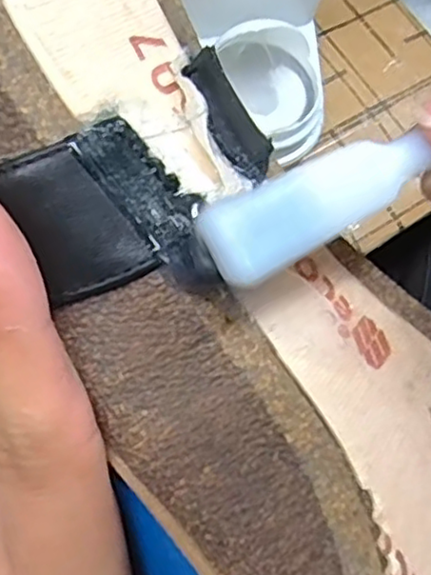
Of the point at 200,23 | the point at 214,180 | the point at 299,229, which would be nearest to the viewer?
the point at 299,229

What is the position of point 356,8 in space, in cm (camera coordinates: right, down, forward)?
(9.3, -18.5, 42.5)

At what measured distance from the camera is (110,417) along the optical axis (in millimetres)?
116

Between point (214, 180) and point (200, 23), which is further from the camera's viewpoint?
point (200, 23)

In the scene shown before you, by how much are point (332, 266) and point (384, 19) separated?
1.139 feet

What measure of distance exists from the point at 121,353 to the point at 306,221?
39 millimetres

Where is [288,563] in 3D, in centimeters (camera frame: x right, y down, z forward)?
(1.1, 4.3, 11.0)

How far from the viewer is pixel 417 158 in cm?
11.7

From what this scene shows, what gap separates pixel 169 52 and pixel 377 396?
0.08m

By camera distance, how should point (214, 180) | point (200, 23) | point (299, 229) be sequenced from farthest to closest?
point (200, 23) > point (214, 180) > point (299, 229)

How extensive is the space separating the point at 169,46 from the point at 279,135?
0.22 m

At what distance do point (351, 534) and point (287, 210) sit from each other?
0.05 m

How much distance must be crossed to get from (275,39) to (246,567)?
31.3 cm

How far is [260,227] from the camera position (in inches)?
3.93

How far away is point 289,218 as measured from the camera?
10.2 cm

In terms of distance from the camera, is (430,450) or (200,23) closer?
(430,450)

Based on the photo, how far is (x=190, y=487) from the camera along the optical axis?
0.11 meters

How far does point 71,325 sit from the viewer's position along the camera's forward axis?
0.12 metres

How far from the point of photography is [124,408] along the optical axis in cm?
11.5

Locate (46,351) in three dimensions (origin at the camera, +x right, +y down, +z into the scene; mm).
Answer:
(-27, 10, 105)

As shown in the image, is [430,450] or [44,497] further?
[430,450]

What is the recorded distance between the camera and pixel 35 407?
0.10m

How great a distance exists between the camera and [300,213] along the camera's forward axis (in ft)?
0.34
